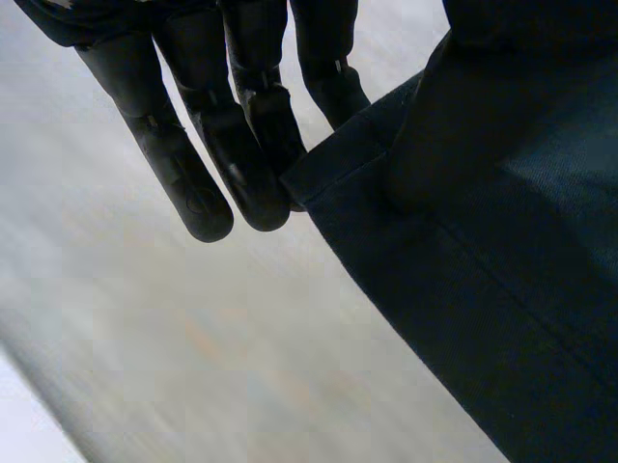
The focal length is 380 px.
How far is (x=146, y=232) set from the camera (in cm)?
54.3

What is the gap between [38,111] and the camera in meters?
0.585

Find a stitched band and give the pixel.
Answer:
[348, 159]

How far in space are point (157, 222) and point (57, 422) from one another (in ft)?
1.022

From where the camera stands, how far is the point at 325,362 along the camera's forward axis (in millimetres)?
494

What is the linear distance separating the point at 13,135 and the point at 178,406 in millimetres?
487

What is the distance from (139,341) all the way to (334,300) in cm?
28.7

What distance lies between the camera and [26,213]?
56.8cm

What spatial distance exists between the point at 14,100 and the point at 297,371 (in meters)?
0.604

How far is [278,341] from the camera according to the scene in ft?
1.658

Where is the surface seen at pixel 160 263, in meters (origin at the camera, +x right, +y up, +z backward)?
(-0.212, -0.041, -0.537)

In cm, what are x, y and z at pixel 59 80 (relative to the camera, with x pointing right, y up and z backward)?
(-39.1, 24.1, -58.7)

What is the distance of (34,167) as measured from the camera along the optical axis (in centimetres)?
57.5

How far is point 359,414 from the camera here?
48.3 centimetres

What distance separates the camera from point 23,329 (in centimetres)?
55.0
